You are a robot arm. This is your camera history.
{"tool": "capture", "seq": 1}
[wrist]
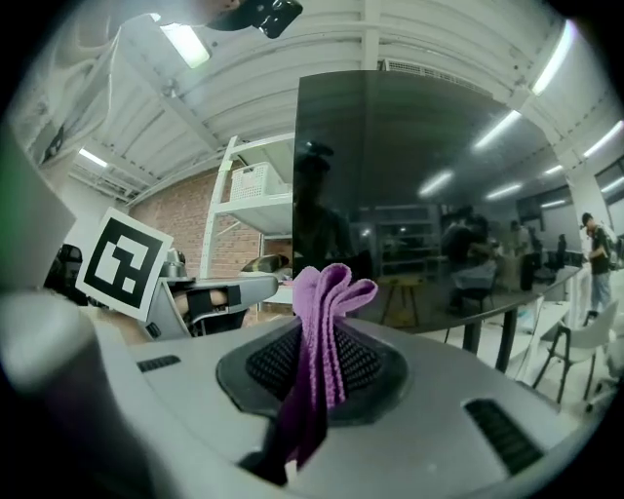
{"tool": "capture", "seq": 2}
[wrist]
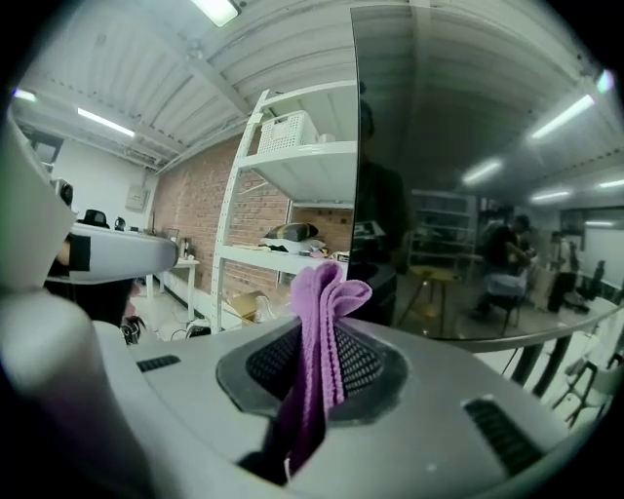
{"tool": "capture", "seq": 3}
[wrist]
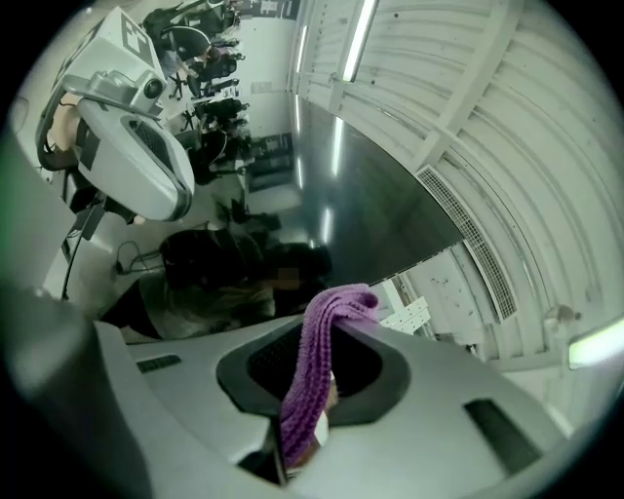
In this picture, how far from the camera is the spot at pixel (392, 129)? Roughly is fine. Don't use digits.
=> One hundred twenty-seven centimetres
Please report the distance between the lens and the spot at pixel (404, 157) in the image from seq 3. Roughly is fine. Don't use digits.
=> One hundred twenty-seven centimetres
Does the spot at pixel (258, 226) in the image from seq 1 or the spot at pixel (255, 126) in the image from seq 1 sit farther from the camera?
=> The spot at pixel (255, 126) in the image from seq 1
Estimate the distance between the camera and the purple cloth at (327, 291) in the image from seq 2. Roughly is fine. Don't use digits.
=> Ten centimetres
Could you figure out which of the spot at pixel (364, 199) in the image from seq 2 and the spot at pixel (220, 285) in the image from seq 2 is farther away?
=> The spot at pixel (220, 285) in the image from seq 2
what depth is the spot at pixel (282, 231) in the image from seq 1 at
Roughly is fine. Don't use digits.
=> One hundred sixteen centimetres
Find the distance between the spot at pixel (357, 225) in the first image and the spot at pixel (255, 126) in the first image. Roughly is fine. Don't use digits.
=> Two hundred seventeen centimetres
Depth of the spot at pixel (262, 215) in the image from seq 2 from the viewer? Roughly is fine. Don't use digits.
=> One hundred thirty-six centimetres
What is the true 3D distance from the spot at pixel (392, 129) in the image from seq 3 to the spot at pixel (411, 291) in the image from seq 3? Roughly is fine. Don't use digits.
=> One hundred seventy-one centimetres
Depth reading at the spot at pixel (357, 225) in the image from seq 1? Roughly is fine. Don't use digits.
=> Twenty-three centimetres
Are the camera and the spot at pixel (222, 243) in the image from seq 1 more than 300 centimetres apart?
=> No
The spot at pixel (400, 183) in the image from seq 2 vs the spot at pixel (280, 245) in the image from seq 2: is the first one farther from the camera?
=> No
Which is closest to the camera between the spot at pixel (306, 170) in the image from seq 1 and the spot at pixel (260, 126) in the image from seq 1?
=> The spot at pixel (306, 170) in the image from seq 1
